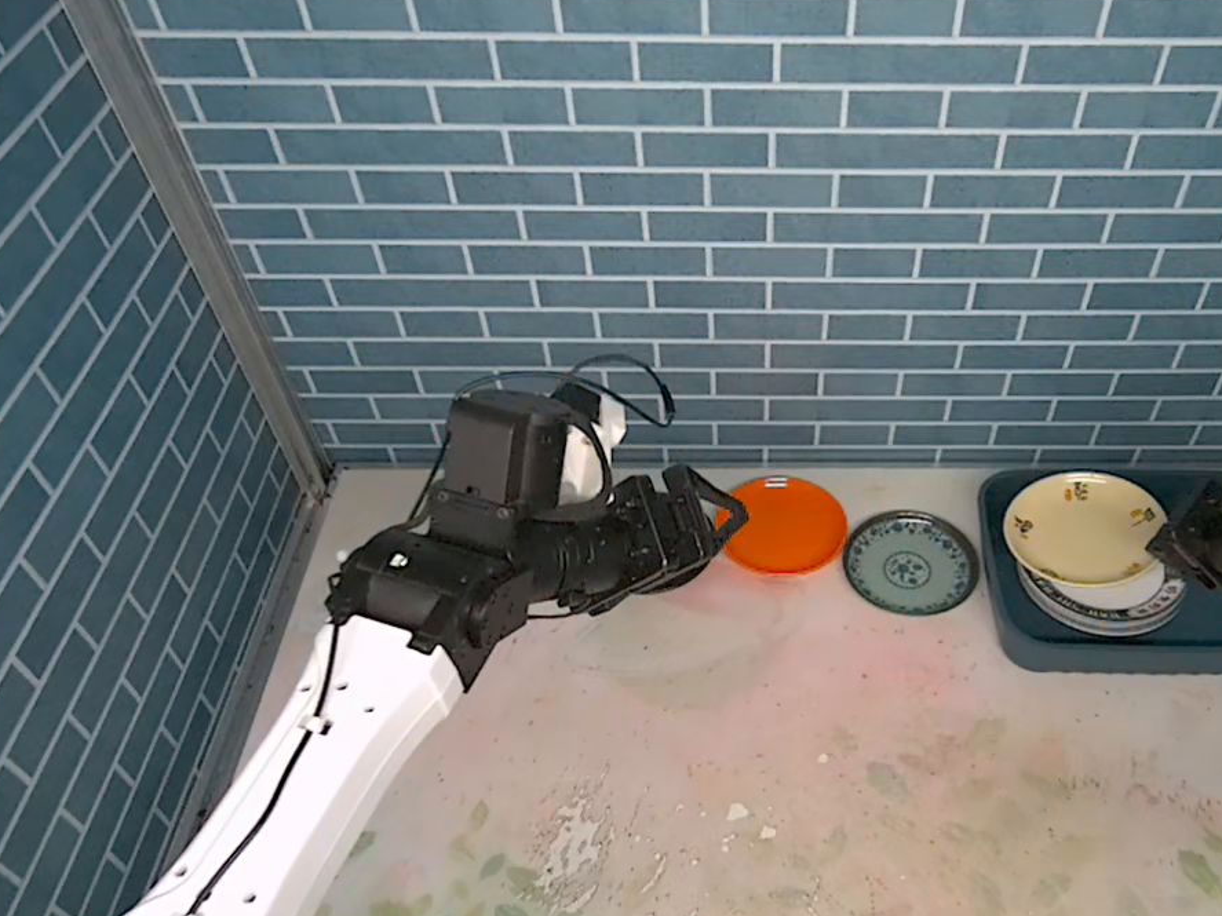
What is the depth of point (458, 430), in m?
0.555
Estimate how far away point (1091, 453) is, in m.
1.279
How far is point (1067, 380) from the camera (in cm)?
119.0
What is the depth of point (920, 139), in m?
0.961
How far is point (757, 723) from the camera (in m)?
1.023
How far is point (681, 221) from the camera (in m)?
1.029
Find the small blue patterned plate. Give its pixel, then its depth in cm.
(901, 562), 115.3 cm
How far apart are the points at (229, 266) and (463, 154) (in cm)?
28.9
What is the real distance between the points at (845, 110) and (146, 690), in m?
0.845
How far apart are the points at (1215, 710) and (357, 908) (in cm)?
84.5
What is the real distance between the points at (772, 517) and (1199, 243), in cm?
54.2
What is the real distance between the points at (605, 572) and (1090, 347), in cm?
72.6
